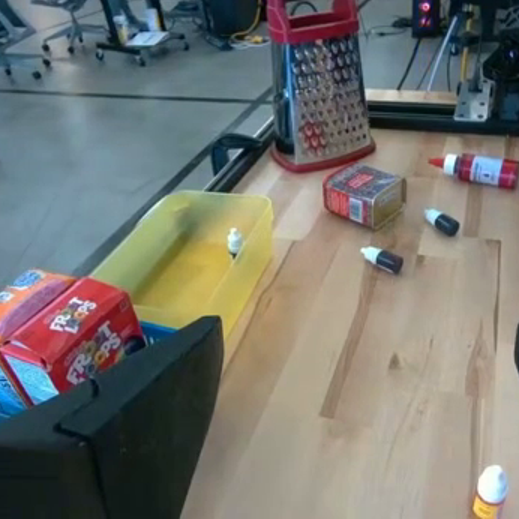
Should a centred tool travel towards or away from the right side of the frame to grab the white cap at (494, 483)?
Towards
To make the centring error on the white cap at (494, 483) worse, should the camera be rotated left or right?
Left
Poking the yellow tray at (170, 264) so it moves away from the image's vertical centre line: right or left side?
Right
